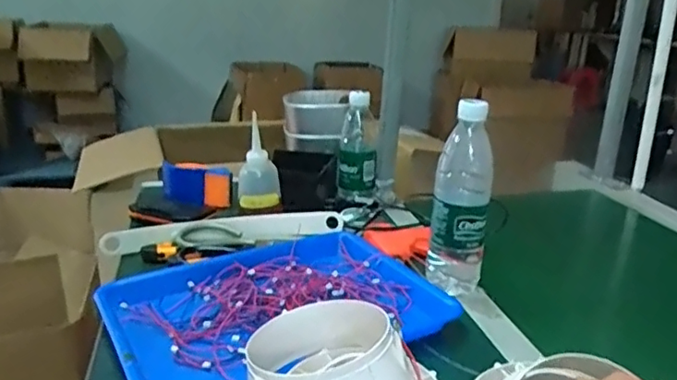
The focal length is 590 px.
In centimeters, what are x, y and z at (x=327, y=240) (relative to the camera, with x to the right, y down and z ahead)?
(-1.5, 6.6, 78.0)

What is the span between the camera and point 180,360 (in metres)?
0.563

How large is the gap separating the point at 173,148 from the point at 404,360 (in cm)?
111.6

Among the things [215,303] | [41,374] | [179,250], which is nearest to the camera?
[215,303]

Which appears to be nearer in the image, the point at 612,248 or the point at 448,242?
the point at 448,242

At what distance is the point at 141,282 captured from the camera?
0.674m

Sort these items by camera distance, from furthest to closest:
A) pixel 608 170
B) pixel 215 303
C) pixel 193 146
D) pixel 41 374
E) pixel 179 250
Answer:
pixel 193 146 > pixel 41 374 > pixel 608 170 > pixel 179 250 > pixel 215 303

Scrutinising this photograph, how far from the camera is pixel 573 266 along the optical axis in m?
1.147

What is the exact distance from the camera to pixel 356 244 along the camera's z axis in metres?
0.779

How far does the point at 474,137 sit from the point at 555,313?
2.161ft

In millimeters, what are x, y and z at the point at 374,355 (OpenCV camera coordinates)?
(26, 118, 421)

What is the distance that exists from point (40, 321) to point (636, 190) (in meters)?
1.201

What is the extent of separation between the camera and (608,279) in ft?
3.720

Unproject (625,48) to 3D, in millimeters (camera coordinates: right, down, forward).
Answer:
(488, -241, 1003)

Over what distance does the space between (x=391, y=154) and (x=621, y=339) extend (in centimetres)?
61.4

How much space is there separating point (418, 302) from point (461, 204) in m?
0.120

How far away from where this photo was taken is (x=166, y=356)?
0.563 m

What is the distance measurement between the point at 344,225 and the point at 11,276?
0.726 m

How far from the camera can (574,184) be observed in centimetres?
112.6

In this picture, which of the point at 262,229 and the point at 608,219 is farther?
the point at 608,219

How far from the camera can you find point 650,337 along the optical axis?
3.811 feet

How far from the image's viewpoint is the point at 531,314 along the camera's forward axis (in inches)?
46.32

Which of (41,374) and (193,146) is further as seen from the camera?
(193,146)
